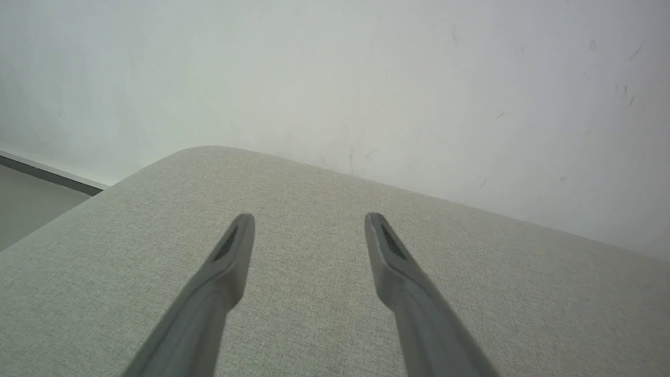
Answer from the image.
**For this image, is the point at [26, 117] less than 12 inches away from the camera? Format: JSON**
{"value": false}

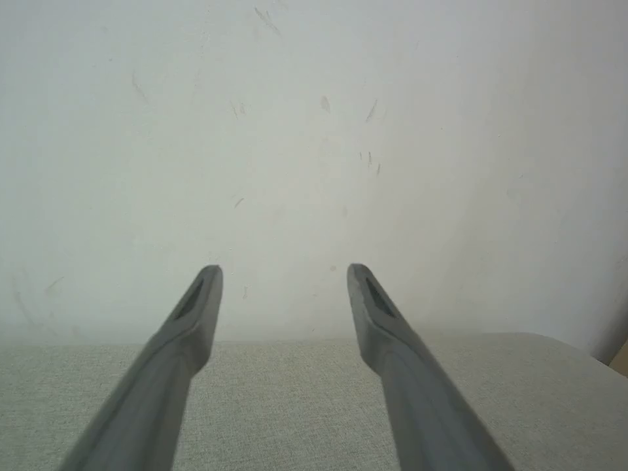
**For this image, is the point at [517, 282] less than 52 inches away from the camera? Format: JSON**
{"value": true}

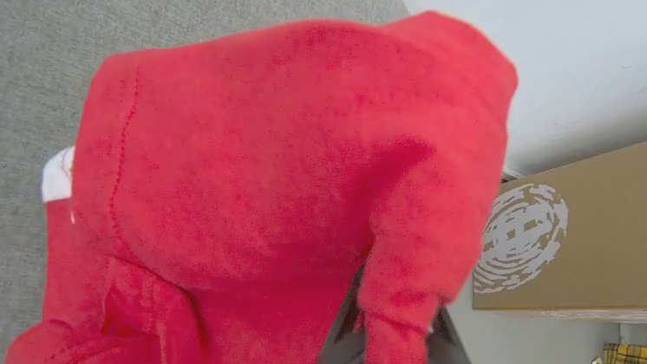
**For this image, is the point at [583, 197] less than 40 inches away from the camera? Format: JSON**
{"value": true}

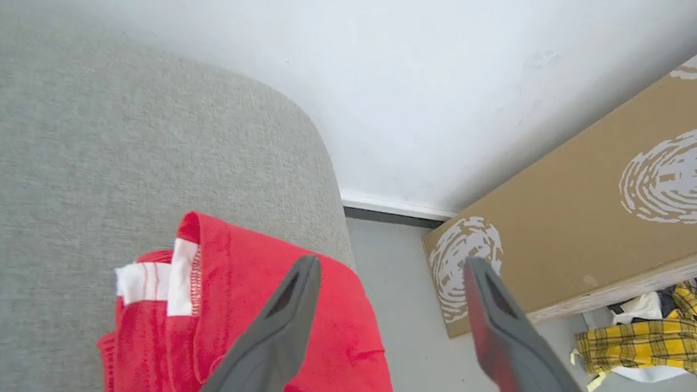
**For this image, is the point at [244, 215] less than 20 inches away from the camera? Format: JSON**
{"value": true}

